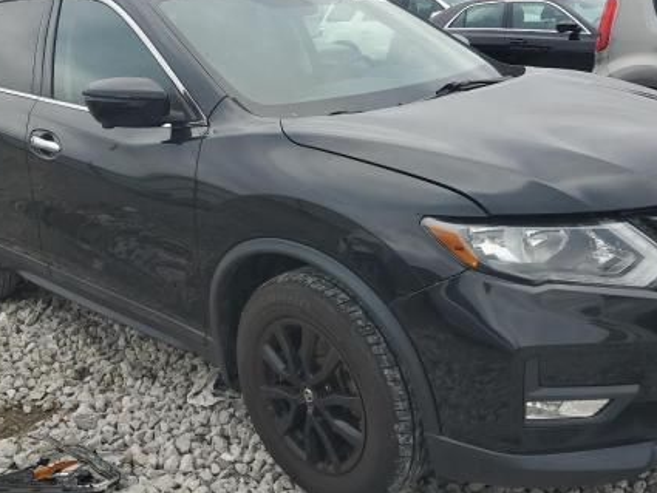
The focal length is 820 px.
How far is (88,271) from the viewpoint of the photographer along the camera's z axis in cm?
338

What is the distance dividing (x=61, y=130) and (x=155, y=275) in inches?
30.9

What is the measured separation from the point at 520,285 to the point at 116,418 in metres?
1.98

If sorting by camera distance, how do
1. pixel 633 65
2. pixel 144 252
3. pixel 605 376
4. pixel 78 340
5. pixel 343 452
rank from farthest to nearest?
1. pixel 633 65
2. pixel 78 340
3. pixel 144 252
4. pixel 343 452
5. pixel 605 376

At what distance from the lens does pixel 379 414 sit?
2.31 m

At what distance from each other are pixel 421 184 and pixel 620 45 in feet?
16.3

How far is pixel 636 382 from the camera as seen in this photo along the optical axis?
2.09 metres

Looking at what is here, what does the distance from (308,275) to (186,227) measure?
0.57m

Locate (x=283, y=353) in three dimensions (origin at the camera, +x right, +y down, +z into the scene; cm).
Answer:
(-14, 33, 258)

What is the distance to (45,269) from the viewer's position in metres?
3.70

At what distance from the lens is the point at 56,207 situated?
341 centimetres

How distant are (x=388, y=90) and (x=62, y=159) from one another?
1339 mm

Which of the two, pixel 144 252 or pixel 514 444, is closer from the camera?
pixel 514 444

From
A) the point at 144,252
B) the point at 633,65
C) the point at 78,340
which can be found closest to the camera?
the point at 144,252

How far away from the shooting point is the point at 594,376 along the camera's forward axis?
2075 millimetres

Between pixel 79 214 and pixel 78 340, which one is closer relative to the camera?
pixel 79 214

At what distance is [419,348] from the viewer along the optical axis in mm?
2203

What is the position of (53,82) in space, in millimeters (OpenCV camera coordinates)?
(-1166, -695, 3485)

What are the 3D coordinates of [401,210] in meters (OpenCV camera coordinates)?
(0.20, -0.10, 2.20)

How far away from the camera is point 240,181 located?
2.58 meters

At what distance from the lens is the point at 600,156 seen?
7.47ft

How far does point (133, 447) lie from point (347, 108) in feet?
4.95
